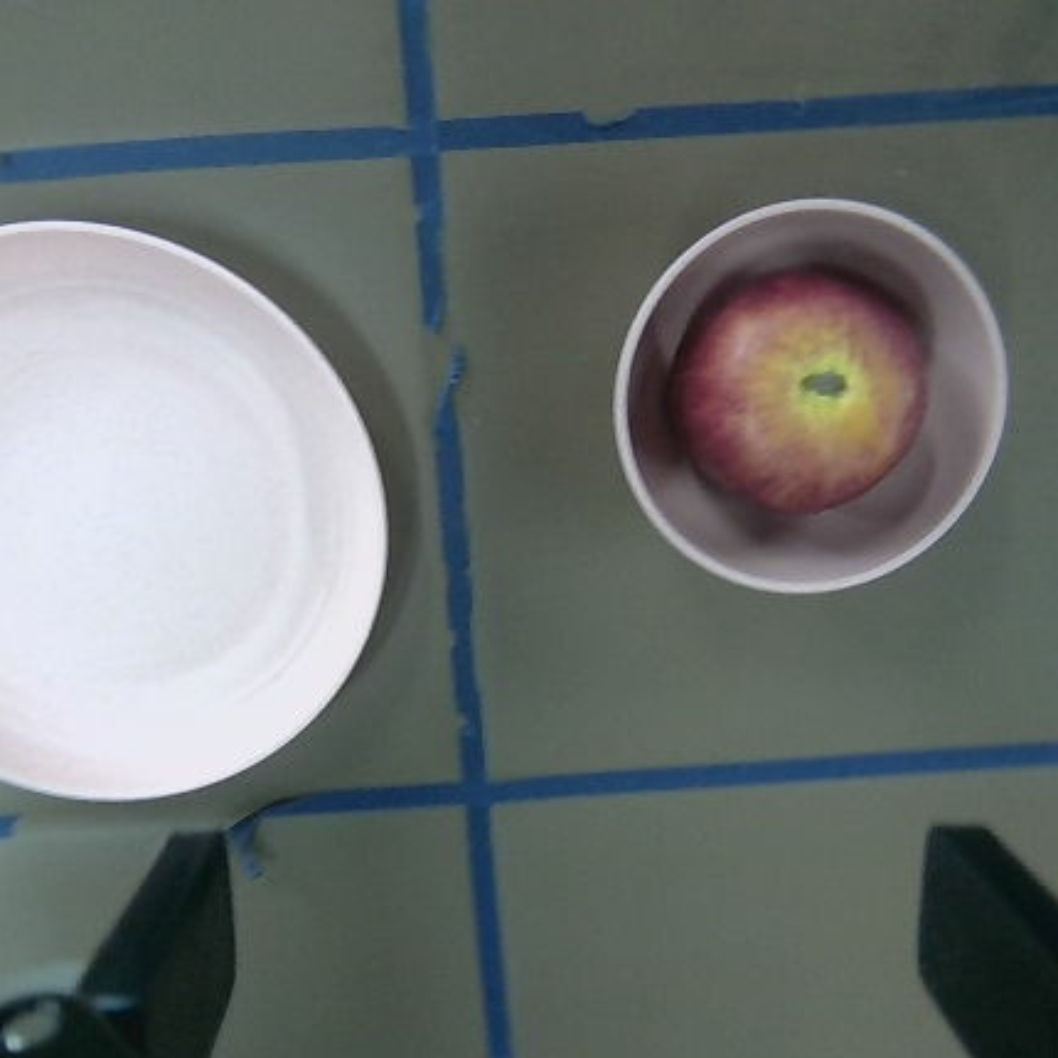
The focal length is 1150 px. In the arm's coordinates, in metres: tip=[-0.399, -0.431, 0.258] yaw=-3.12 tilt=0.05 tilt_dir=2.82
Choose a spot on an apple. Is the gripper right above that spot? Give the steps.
Apple: at (795, 382)
Going straight down, the gripper lands at: (505, 532)
Error right in the picture ≈ 0.083 m
Error up in the picture ≈ 0.055 m
Picture right, in the arm's axes = (cos(yaw), sin(yaw)) = (cos(-3.12), sin(-3.12)) = (-1.000, -0.022)
Picture up, in the arm's axes = (-sin(yaw), cos(yaw)) = (0.022, -1.000)
Move = error right × picture right + error up × picture up = 0.083 × (-1.000, -0.022) + 0.055 × (0.022, -1.000) = (-0.082, -0.057) m
New position = tip + move = (-0.399, -0.431) + (-0.082, -0.057) = (-0.481, -0.488) m
Length of the move = √((-0.082)² + (-0.057)²) = 0.100 m
Lined up (within 0.02 m)? 0.100 ≥ 0.02, so no
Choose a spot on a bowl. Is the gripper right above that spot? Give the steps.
Bowl: at (840, 547)
Going straight down, the gripper lands at: (505, 532)
Error right in the picture ≈ 0.109 m
Error up in the picture ≈ 0.000 m
Picture right, in the arm's axes = (cos(yaw), sin(yaw)) = (cos(-3.12), sin(-3.12)) = (-1.000, -0.022)
Picture up, in the arm's axes = (-sin(yaw), cos(yaw)) = (0.022, -1.000)
Move = error right × picture right + error up × picture up = 0.109 × (-1.000, -0.022) + 0.000 × (0.022, -1.000) = (-0.109, -0.002) m
New position = tip + move = (-0.399, -0.431) + (-0.109, -0.002) = (-0.508, -0.433) m
Length of the move = √((-0.109)² + (-0.002)²) = 0.109 m
Lined up (within 0.02 m)? 0.109 ≥ 0.02, so no
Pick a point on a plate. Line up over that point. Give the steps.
Plate: at (89, 517)
Going straight down, the gripper lands at: (505, 532)
Error right in the picture ≈ -0.148 m
Error up in the picture ≈ 0.009 m
Picture right, in the arm's axes = (cos(yaw), sin(yaw)) = (cos(-3.12), sin(-3.12)) = (-1.000, -0.022)
Picture up, in the arm's axes = (-sin(yaw), cos(yaw)) = (0.022, -1.000)
Move = error right × picture right + error up × picture up = -0.148 × (-1.000, -0.022) + 0.009 × (0.022, -1.000) = (0.148, -0.006) m
New position = tip + move = (-0.399, -0.431) + (0.148, -0.006) = (-0.251, -0.437) m
Length of the move = √(0.148² + (-0.006)²) = 0.148 m
Lined up already (within 0.02 m)? 0.148 ≥ 0.02, so no
